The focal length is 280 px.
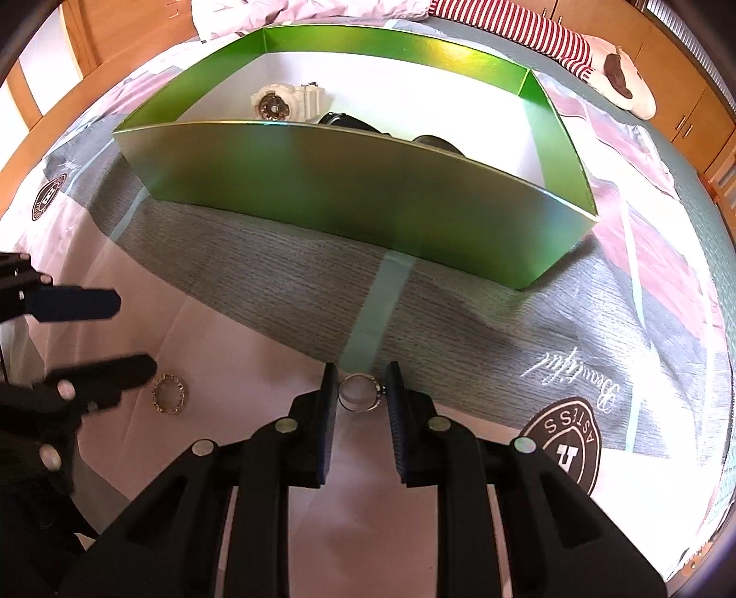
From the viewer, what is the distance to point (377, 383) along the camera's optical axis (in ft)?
0.416

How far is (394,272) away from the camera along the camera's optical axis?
14.3 centimetres

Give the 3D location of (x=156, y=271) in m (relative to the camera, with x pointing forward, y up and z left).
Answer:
(0.146, 0.019, 0.132)

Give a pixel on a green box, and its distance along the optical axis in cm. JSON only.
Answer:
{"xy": [349, 193], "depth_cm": 12.3}

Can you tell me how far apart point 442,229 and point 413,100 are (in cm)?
19.4

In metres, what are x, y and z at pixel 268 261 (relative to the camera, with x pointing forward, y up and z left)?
(0.150, 0.021, 0.052)

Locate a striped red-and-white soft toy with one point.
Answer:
(552, 32)

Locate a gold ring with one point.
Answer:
[169, 393]

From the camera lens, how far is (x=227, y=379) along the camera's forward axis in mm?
126

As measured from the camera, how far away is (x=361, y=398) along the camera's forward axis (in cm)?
12.5

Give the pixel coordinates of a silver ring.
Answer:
(361, 391)

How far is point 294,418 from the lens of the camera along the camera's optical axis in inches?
3.36

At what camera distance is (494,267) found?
0.458 feet

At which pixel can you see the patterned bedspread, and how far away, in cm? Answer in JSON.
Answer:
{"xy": [506, 331], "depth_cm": 12.8}

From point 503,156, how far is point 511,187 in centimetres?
15.0

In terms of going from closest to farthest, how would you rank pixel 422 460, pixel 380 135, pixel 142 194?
pixel 422 460
pixel 380 135
pixel 142 194

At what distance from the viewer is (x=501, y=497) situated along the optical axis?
6.1 cm

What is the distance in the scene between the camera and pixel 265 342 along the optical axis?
13.4 cm

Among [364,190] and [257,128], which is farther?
[364,190]

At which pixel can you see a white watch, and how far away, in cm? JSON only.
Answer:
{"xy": [285, 102], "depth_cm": 17.0}

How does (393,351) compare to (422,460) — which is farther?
(393,351)

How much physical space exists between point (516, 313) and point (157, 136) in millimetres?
219

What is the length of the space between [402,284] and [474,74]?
22.8 cm
